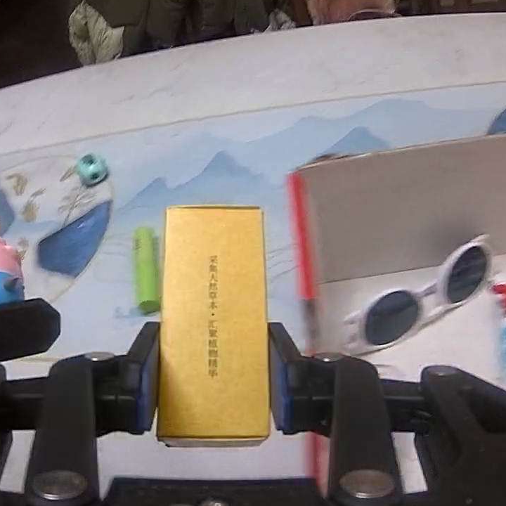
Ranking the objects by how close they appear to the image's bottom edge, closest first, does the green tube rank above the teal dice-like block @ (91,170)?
yes
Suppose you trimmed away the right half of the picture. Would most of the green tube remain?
yes
